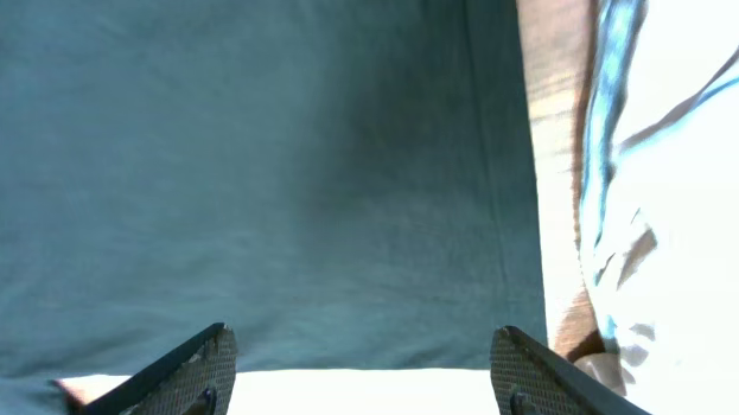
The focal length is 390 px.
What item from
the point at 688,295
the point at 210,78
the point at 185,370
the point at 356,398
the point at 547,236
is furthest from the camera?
the point at 356,398

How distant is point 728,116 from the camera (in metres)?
0.107

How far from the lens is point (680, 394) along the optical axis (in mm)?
165

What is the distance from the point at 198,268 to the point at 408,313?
128 millimetres

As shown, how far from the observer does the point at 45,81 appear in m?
0.173

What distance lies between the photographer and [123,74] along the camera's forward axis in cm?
16.6

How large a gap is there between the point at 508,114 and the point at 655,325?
0.099 m

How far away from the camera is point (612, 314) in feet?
0.561

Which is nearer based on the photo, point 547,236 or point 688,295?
point 688,295

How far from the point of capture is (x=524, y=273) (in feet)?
0.650

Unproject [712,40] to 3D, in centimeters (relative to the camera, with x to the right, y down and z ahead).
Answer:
(9.2, -4.5, 10.4)

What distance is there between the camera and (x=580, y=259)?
18.9 centimetres

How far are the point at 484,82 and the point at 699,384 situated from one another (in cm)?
15.3

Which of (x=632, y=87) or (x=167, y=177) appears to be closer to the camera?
(x=632, y=87)

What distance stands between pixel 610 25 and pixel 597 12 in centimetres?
1.5

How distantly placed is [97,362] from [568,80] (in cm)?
37.5

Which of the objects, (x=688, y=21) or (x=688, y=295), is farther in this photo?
(x=688, y=295)

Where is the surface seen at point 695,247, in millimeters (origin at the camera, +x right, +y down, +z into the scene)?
(109, 13, 129)

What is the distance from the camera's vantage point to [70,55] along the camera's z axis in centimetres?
16.5

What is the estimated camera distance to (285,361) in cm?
26.7

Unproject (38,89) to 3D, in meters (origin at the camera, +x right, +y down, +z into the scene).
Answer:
(-0.155, -0.055, 0.176)

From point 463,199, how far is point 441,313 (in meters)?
0.077

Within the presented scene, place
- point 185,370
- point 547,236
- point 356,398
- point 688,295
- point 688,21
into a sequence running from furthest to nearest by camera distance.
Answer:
point 356,398 → point 547,236 → point 688,295 → point 688,21 → point 185,370
